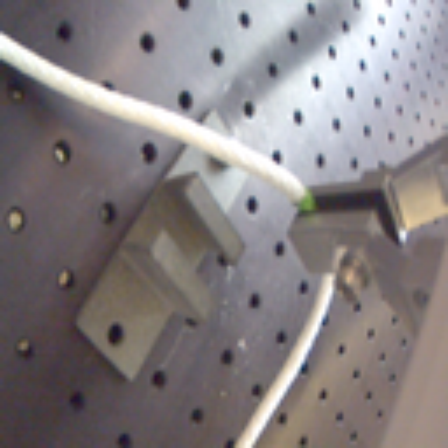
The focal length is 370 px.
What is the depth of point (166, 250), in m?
0.118
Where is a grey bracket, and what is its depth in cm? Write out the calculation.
Position in the image: (152, 278)
Endpoints: (121, 250), (210, 306)
Span in the image = √((210 - 121)² + (306 - 250)²) = 105 px
Real span ≈ 3.8 cm
Distance from the camera = focal length × real span / span in the image = 370 × 3.8 / 105 = 13.4 cm
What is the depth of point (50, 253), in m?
0.122
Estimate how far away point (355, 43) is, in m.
0.233
